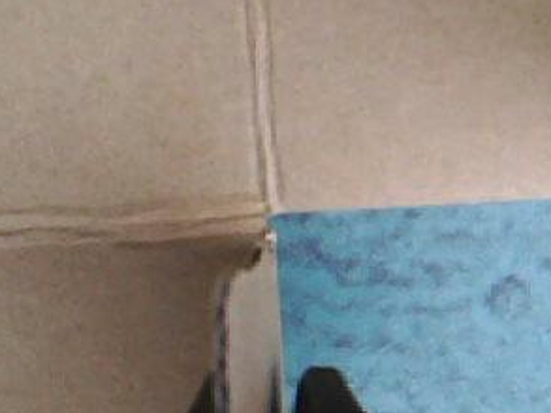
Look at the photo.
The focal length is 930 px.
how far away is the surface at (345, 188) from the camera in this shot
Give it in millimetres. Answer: It's about 181 mm away.
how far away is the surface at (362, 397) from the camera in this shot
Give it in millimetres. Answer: It's about 190 mm away.
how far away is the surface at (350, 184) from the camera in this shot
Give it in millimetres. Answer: It's about 180 mm away.
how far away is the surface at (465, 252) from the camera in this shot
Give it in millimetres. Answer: It's about 187 mm away.
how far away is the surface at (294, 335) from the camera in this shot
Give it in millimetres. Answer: It's about 185 mm away.
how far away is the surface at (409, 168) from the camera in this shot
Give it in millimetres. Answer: It's about 181 mm away.
